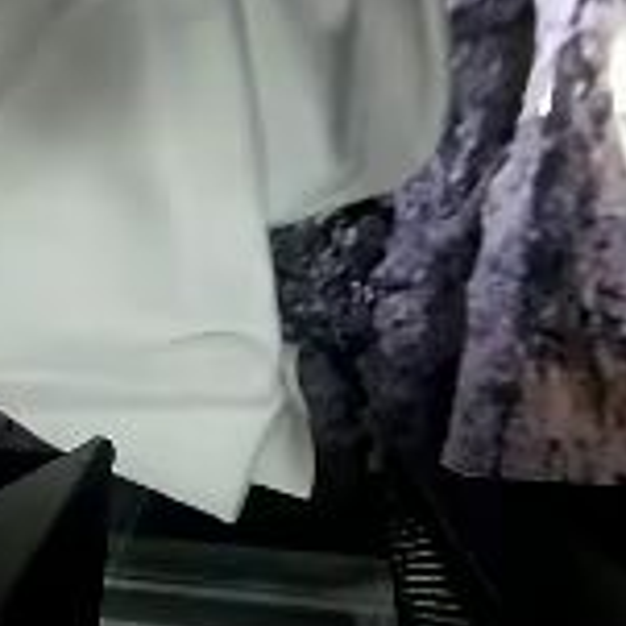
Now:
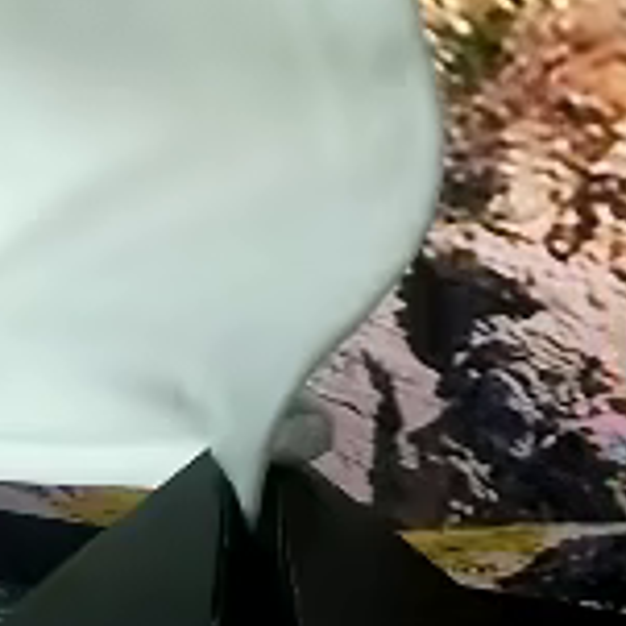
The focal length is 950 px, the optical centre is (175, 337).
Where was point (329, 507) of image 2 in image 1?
on the gripper
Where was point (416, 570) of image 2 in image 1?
on the gripper
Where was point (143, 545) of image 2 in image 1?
on the gripper
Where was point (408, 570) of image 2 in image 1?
on the gripper
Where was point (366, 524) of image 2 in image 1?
on the gripper
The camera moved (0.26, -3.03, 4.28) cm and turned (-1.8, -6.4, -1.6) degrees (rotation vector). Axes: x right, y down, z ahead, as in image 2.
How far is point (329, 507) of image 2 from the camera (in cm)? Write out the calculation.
Match in image 1: it moves with the camera, so can't triangulate
Depth ≈ 13.9 cm
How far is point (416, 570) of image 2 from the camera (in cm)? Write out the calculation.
Match in image 1: it moves with the camera, so can't triangulate
Depth ≈ 11.7 cm
